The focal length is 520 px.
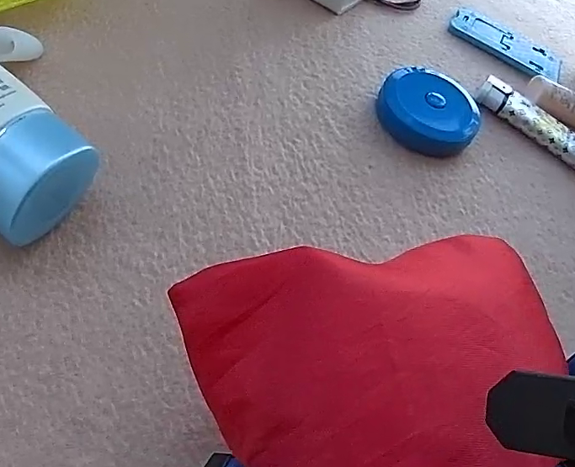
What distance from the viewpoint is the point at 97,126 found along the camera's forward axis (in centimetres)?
20.1

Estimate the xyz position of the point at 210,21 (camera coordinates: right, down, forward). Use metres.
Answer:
(-0.043, -0.108, 0.249)

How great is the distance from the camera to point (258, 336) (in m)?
0.124

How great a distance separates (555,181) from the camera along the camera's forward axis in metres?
0.244

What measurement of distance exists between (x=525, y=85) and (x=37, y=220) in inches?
10.60

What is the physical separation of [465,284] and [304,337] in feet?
0.173

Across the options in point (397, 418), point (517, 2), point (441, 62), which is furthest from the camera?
point (517, 2)

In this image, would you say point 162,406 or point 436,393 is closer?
point 436,393

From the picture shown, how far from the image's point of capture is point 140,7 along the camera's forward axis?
246mm

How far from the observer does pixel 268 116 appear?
0.221 meters

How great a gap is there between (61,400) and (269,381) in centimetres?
7.4

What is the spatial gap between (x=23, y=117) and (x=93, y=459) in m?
0.115

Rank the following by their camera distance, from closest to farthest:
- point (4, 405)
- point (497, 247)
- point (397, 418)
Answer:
point (397, 418) < point (4, 405) < point (497, 247)

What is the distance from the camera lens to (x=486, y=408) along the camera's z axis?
10.9cm

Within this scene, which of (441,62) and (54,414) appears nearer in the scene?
(54,414)

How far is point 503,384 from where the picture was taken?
107mm

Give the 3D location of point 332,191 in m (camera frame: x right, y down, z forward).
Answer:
(0.017, -0.017, 0.206)

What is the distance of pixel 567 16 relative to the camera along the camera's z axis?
1.194 feet

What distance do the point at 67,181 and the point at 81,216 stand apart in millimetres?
18

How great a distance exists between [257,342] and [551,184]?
0.192m

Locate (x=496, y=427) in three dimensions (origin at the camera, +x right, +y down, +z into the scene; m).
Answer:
(0.047, 0.044, 0.106)

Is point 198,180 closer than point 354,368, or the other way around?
point 354,368

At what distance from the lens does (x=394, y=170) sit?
220 millimetres
